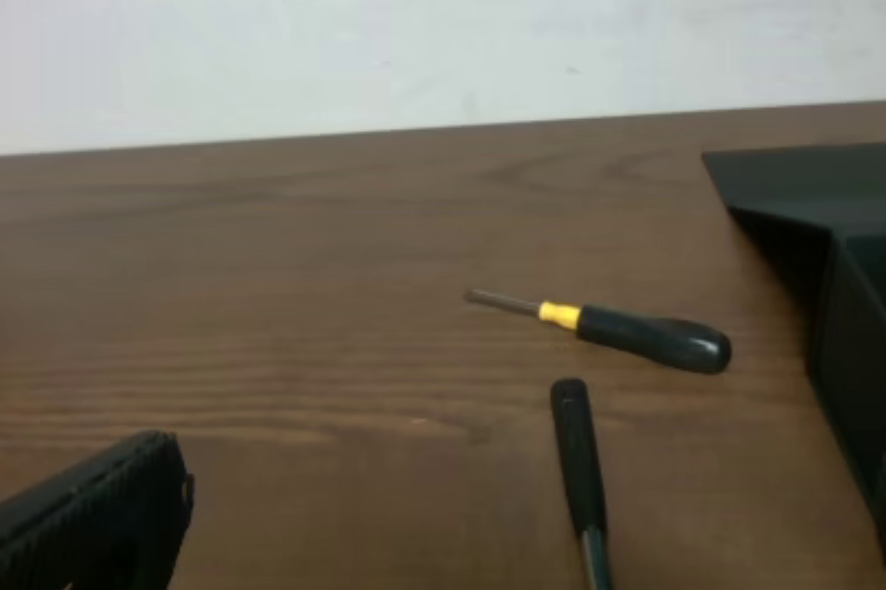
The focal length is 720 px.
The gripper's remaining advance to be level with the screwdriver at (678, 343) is 0.214 m.
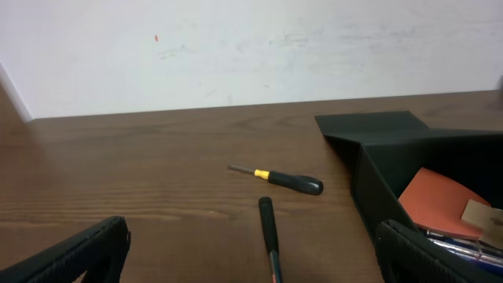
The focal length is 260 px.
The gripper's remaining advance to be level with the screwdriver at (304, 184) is 0.214 m.
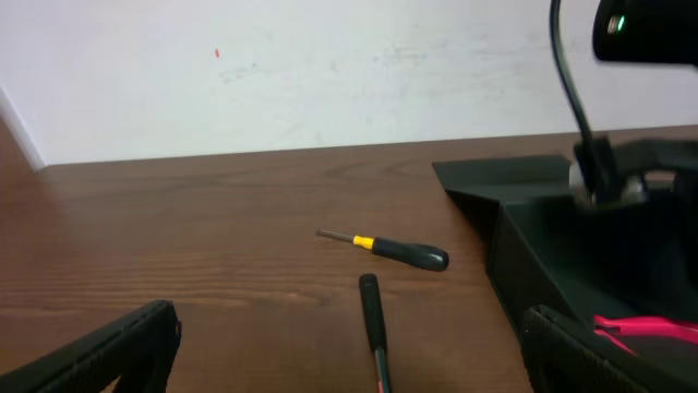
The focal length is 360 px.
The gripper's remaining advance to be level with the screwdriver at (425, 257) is 0.213 m.
